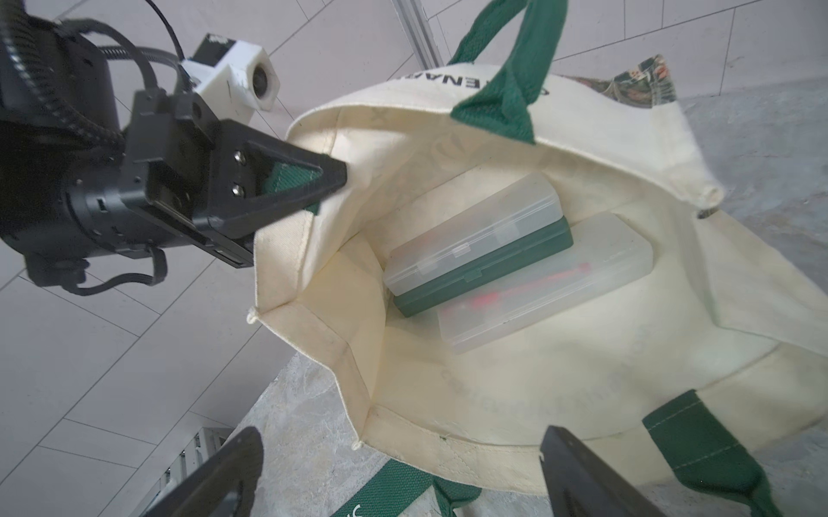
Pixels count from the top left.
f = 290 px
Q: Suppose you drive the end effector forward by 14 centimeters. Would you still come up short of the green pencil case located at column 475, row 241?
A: yes
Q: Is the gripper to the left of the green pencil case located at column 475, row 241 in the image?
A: yes
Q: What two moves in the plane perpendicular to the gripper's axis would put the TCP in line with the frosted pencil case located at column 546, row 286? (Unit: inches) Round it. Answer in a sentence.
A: To center the frosted pencil case located at column 546, row 286 on the tool axis, the gripper moves 5 inches to the right and 2 inches down.
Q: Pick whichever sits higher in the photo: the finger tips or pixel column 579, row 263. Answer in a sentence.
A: In the photo, pixel column 579, row 263 appears higher than the finger tips.
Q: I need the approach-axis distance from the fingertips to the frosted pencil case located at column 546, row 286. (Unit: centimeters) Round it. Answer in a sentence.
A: The remaining forward travel before the fingers are even with the frosted pencil case located at column 546, row 286 is 18 centimeters.
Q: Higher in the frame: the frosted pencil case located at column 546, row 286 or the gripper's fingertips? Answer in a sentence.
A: In the frame, the frosted pencil case located at column 546, row 286 appears higher than the gripper's fingertips.
